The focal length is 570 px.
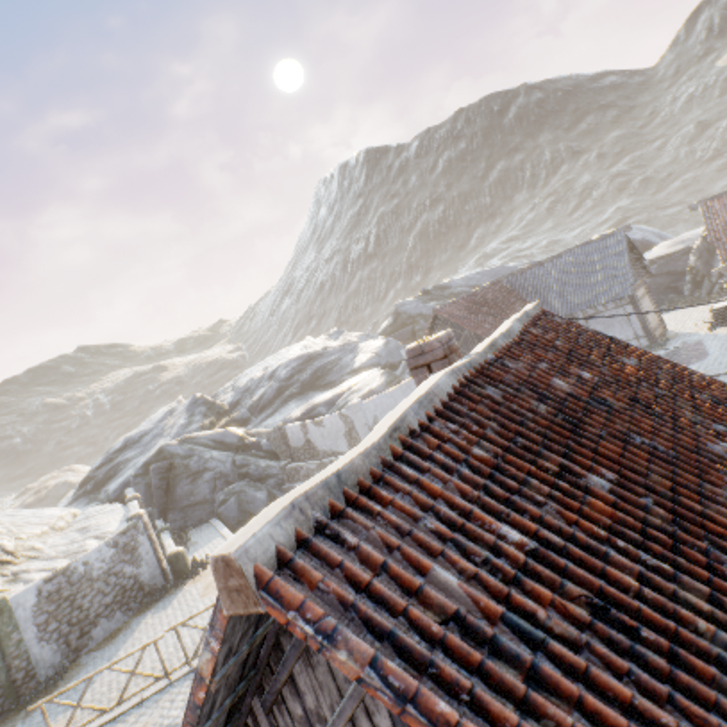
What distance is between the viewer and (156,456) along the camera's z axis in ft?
112

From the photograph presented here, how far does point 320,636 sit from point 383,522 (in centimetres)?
96

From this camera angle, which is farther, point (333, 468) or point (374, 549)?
point (333, 468)

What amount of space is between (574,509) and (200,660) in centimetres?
279

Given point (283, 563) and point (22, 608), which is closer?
point (283, 563)

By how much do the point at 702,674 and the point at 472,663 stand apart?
1413 mm

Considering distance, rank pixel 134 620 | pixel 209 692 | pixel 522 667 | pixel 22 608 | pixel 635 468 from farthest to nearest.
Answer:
1. pixel 134 620
2. pixel 22 608
3. pixel 635 468
4. pixel 209 692
5. pixel 522 667

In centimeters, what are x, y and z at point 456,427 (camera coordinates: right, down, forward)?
(76, 52, 501)

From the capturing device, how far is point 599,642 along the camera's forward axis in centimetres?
344

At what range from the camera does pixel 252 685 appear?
4.15 meters

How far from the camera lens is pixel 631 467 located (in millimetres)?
5365

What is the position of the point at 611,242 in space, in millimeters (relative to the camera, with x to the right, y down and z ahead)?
(12840, -6512, 30637)

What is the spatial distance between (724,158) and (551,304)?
61825mm

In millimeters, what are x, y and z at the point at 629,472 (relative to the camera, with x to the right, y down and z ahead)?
(2249, 898, 5231)

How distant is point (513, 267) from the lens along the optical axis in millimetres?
50854

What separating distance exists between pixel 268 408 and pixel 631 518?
1526 inches

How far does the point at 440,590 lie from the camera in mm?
3373

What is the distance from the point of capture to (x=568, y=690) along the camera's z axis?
3.01 meters

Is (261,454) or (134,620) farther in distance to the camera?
(261,454)

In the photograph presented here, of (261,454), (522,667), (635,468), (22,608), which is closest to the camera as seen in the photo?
(522,667)

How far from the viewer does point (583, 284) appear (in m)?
31.0

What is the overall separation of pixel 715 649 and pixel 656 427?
3.16 metres

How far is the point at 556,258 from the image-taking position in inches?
1289
